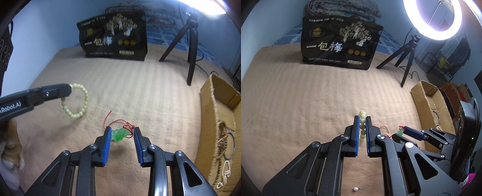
Question: Estimate the real-world distance between the surface at (x=302, y=85) and the tan blanket seen at (x=301, y=98). Give it in centimetres. Answer in JSON.
Answer: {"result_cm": 3.9}

Question: distance from camera to the tan blanket seen at (x=301, y=98) in centimetres? Answer in JSON.
Answer: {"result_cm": 18.8}

Question: How far back from the lens is the surface at (x=360, y=100) in centimetres? Answer in JSON.
Answer: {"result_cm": 24.0}

Question: Are the camera and the surface at (x=385, y=49) separated by more than 20cm? Answer in JSON.
Answer: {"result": true}

